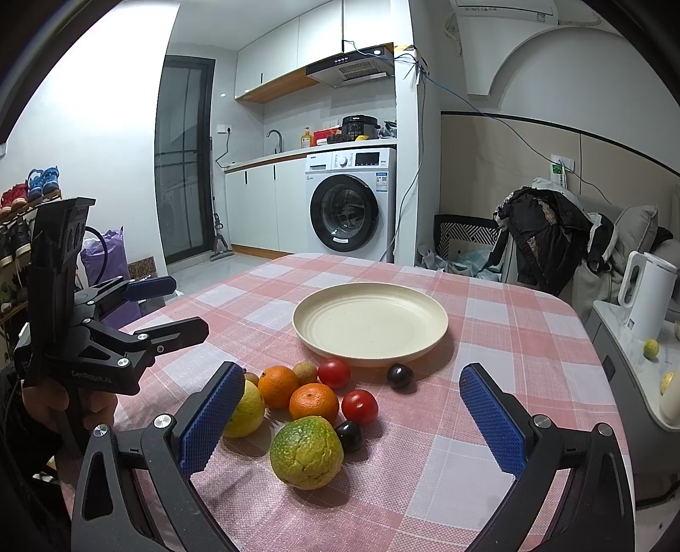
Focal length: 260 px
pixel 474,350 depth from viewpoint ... 277 mm.
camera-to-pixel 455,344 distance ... 292 mm.
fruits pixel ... 313,408
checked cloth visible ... Yes.
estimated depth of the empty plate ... 332 mm.
